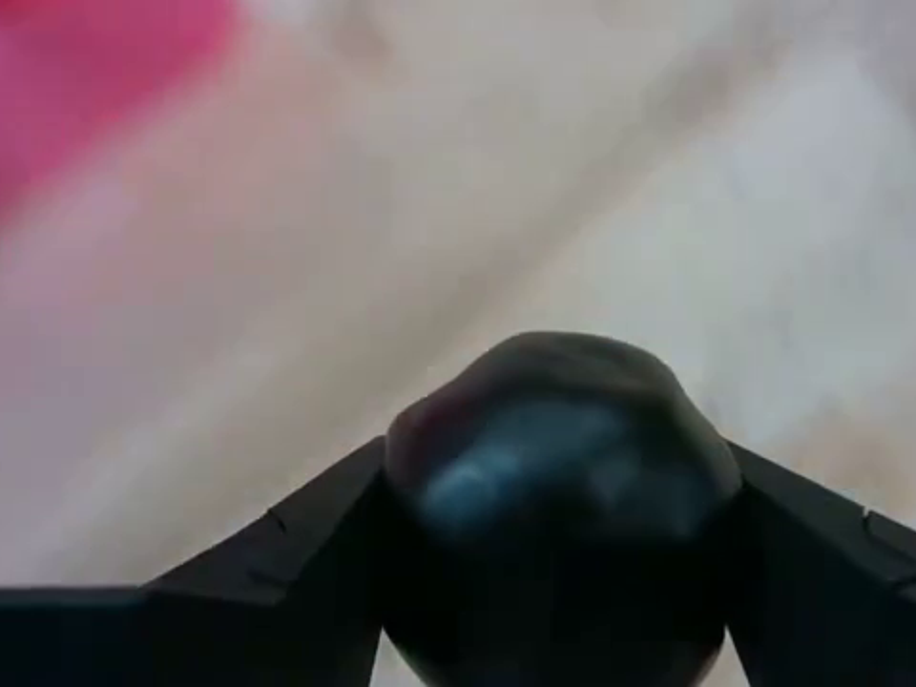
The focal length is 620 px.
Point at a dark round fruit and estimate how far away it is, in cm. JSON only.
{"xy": [562, 470], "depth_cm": 7.9}
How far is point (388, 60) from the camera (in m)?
0.211
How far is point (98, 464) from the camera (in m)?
0.213
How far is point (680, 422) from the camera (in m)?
0.086
